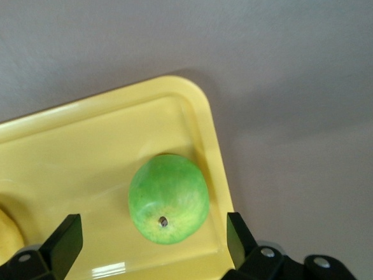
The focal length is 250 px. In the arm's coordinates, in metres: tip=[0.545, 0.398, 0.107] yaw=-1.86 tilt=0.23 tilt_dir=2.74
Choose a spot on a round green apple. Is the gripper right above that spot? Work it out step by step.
Round green apple: pixel (168, 199)
Going straight down, the gripper lands at: (160, 167)
Offset right in the picture ≈ 0.008 m
Offset up in the picture ≈ -0.016 m
Picture right, in the arm's axes = (cos(yaw), sin(yaw)) = (cos(-1.86), sin(-1.86)) = (-0.285, -0.958)
Picture up, in the arm's axes = (-sin(yaw), cos(yaw)) = (0.958, -0.285)
Move = offset right · picture right + offset up · picture up = 0.008 · (-0.285, -0.958) + (-0.016) · (0.958, -0.285) = (-0.018, -0.003) m
Goal = tip + move = (0.545, 0.398) + (-0.018, -0.003) = (0.527, 0.395) m
Length of the move = √((-0.018)² + (-0.003)²) = 0.018 m
Lined up (within 0.02 m)? 0.018 < 0.02, so yes
